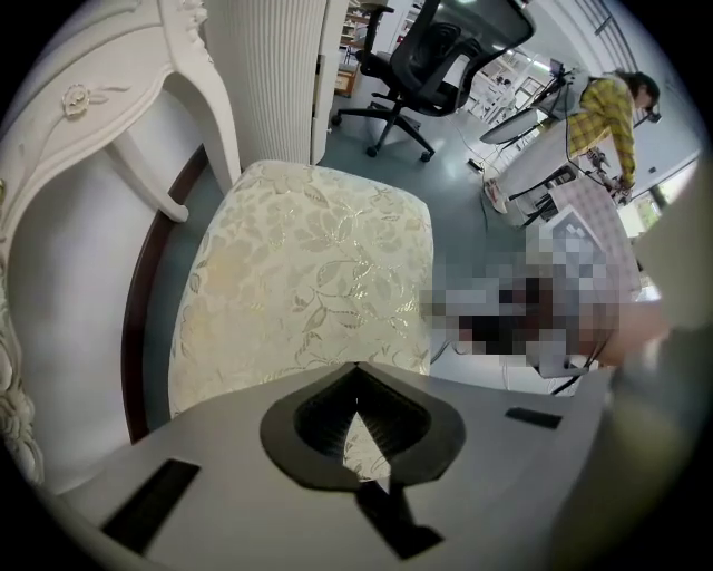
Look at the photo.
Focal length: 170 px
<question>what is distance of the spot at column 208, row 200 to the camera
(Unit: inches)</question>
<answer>20.6in</answer>
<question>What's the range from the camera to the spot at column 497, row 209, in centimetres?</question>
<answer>95.9cm</answer>
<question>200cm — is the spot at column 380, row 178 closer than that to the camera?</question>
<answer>Yes</answer>
